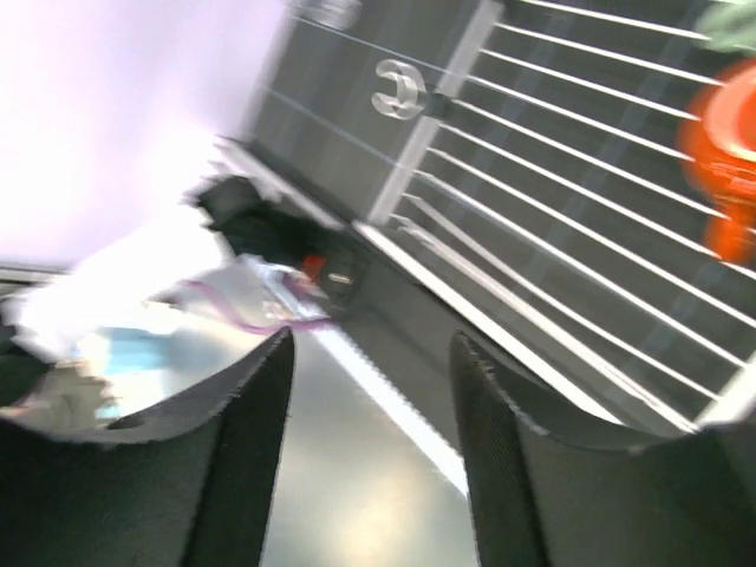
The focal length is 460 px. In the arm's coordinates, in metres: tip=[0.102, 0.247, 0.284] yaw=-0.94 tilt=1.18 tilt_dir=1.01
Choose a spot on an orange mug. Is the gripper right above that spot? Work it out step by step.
Orange mug: pixel (727, 155)
Going straight down, the gripper lands at: (614, 349)
Offset right in the image: about 0.087 m
Offset up in the image: about 0.097 m
Image right, in the arm's axes = (cos(yaw), sin(yaw)) = (cos(-0.94), sin(-0.94)) = (0.590, -0.808)
Image up, in the arm's axes = (-sin(yaw), cos(yaw)) = (0.808, 0.590)
Move = offset right * image right + offset up * image up = 0.087 * (0.590, -0.808) + 0.097 * (0.808, 0.590) = (0.130, -0.013) m
New position = tip + move = (0.102, 0.247) + (0.130, -0.013) = (0.232, 0.234) m
Distance to move = sqrt(0.130^2 + (-0.013)^2) = 0.131 m
Lined up (within 0.02 m)? 0.131 >= 0.02, so no
